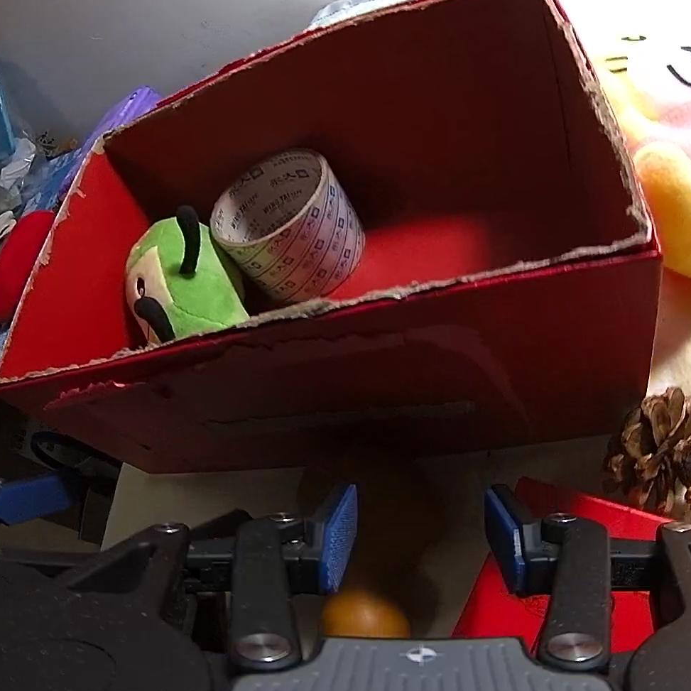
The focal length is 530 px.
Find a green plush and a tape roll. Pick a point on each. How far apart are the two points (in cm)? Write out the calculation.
Green plush: at (186, 287), depth ≈ 25.6 cm
Tape roll: at (291, 226), depth ≈ 26.0 cm
Gap in the image plane ≈ 6.4 cm
Depth gap = 26.0 − 25.6 = 0.4 cm
Straight-line distance = √(gap in the image plane² + depth gap²) = √(6.4² + 0.4²) = 6.4 cm
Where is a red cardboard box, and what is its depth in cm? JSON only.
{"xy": [424, 393], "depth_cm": 18.7}
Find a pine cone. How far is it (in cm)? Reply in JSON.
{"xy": [670, 452], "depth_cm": 17.2}
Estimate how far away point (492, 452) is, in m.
0.237
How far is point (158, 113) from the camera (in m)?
0.259
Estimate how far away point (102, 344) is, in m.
0.263
